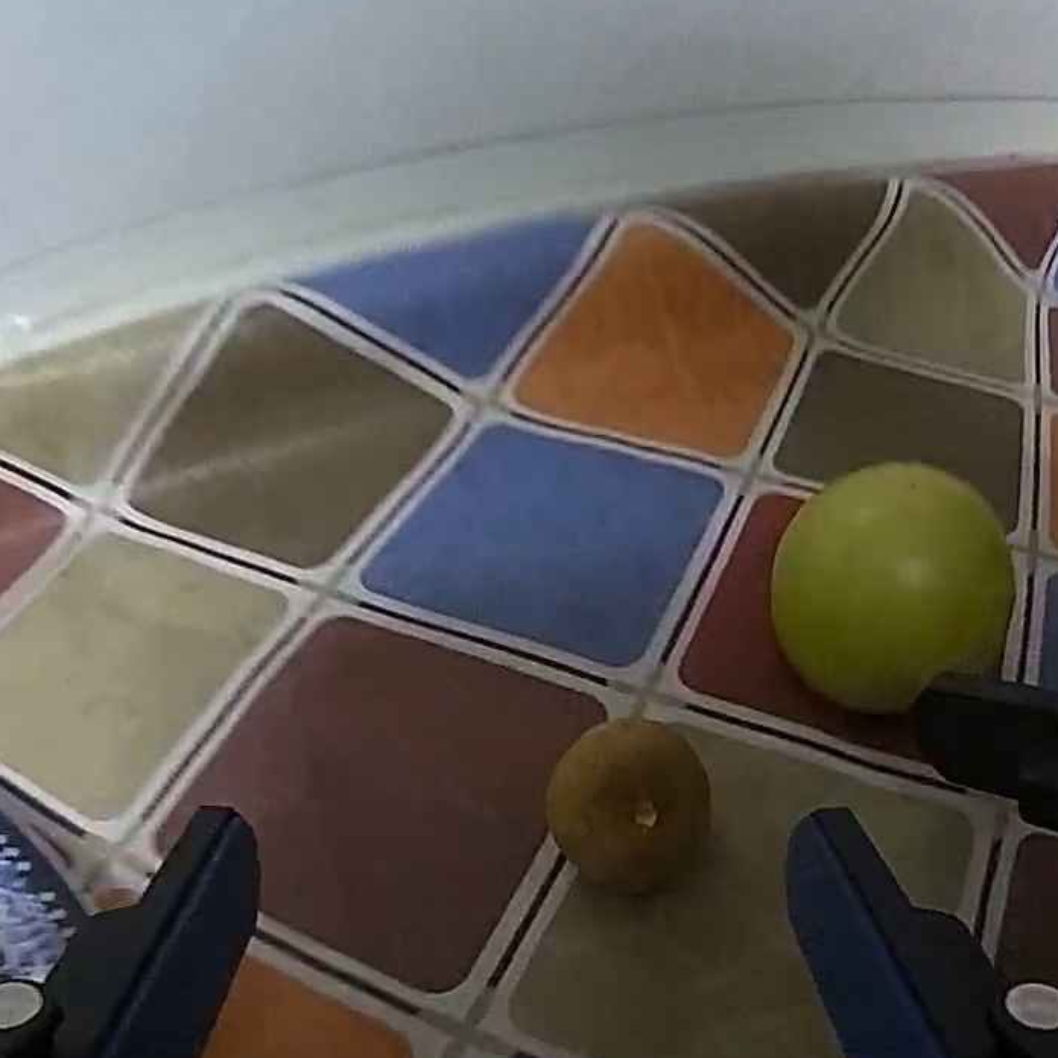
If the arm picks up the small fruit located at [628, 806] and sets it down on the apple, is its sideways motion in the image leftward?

No

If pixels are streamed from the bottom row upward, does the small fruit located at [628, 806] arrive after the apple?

No

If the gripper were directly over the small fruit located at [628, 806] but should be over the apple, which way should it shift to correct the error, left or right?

Right

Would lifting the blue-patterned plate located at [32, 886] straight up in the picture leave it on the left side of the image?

Yes

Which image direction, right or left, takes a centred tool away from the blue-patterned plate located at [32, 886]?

Right

